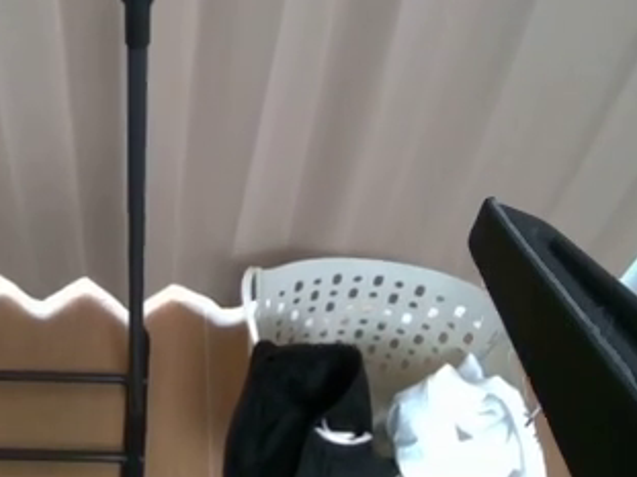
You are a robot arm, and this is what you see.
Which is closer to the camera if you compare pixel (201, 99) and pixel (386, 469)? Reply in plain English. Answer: Pretty sure it's pixel (386, 469).
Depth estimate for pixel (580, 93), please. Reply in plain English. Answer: It's roughly 115.6 cm from the lens.
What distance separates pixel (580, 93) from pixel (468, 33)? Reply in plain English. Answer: 23.5 cm or so.
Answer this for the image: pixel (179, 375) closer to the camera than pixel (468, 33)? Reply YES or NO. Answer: NO
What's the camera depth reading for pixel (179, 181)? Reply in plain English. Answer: 116.4 cm, roughly.
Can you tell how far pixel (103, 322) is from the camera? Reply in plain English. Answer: Maybe 131.7 cm.
